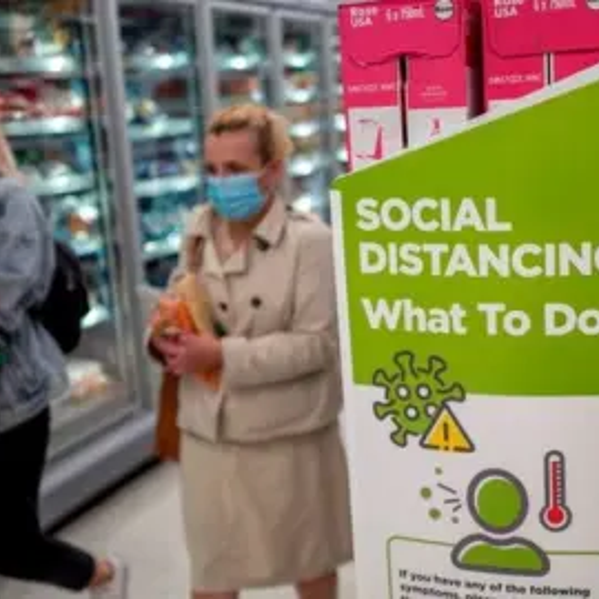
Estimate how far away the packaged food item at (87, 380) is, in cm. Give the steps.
Edges: (69, 380), (111, 380)
Real size ≈ 19.3 cm
Apparent size = 111 - 69 = 42 px
Focal length ≈ 970 px
Distance from the camera = focal length · real size / apparent size = 970 · 19.3 / 42 = 445.7 cm
